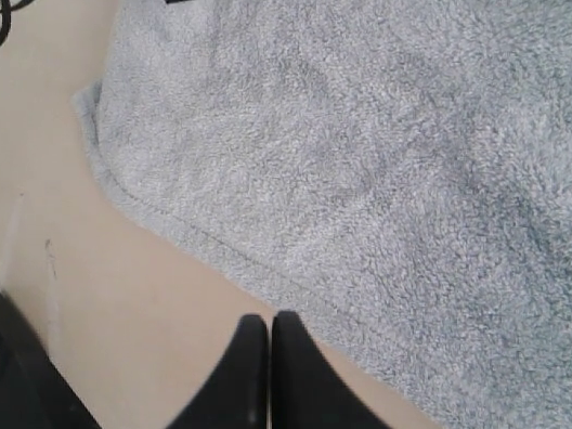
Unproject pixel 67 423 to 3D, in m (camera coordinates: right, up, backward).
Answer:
(-0.123, -0.118, -0.301)

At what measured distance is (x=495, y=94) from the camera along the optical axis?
171mm

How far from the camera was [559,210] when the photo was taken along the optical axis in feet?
0.513

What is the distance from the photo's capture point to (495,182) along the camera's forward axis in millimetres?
168

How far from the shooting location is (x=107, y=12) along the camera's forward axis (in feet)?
1.080

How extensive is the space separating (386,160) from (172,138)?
0.117m

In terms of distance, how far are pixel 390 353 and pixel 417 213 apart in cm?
4.9

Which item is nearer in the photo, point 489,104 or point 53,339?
point 489,104

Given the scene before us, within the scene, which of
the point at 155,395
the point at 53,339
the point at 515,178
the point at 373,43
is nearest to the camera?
the point at 515,178

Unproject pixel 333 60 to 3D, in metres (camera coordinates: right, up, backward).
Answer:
(0.018, 0.061, -0.210)

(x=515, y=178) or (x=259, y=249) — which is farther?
(x=259, y=249)

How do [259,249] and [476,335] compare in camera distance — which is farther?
[259,249]

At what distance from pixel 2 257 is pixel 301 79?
11.19 inches

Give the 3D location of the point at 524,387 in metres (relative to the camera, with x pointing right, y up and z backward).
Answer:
(0.070, -0.050, -0.160)

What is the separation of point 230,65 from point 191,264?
0.095 m

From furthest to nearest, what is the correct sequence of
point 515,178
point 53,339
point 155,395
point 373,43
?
point 53,339
point 155,395
point 373,43
point 515,178

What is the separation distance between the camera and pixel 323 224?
20.7 cm

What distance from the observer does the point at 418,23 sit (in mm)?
191

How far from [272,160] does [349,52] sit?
0.053 meters

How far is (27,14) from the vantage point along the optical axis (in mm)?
396

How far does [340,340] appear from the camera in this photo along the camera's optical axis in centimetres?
19.9

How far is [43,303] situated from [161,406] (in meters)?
0.130

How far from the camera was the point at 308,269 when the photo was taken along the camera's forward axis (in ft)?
0.691
